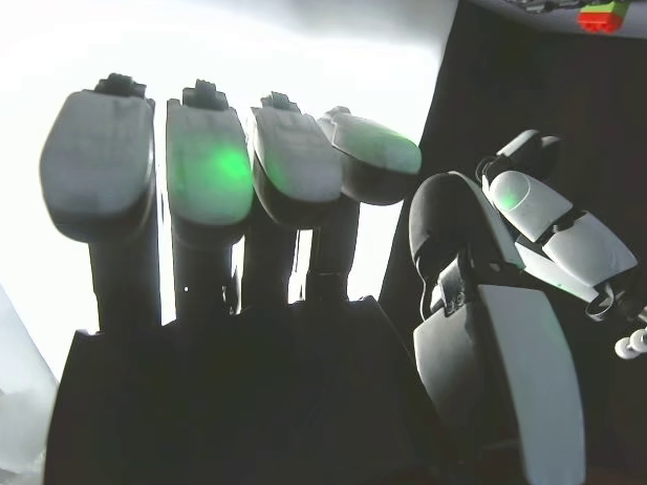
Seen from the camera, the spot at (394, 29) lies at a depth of 49.4 cm.
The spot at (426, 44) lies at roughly 53.1 cm from the camera.
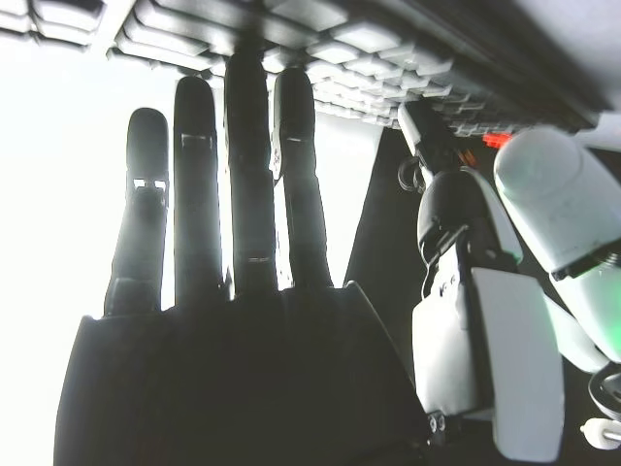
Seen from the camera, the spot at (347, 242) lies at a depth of 59.3 cm.
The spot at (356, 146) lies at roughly 53.9 cm from the camera.
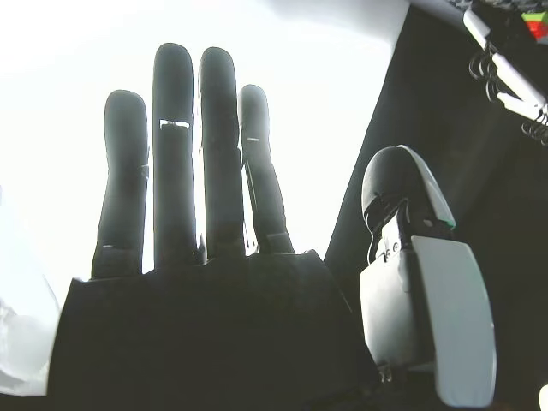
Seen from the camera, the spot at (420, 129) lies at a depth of 59.4 cm.
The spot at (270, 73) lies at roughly 43.4 cm from the camera.
